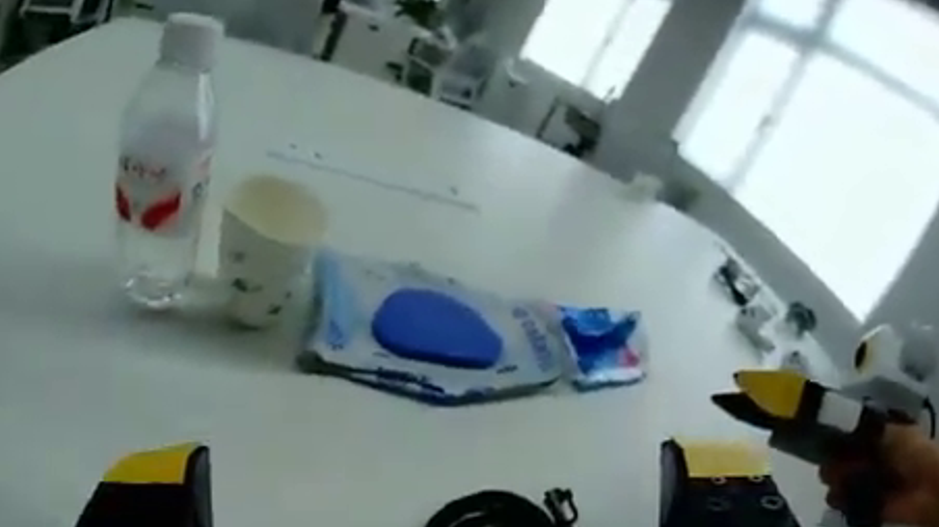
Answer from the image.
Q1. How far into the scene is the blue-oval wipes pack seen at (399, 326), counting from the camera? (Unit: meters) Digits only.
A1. 0.323

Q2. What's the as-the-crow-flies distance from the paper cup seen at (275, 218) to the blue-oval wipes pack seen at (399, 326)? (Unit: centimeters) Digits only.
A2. 12.3

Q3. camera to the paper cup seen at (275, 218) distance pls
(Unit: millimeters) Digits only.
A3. 255

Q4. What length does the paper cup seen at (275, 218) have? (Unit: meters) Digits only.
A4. 0.097

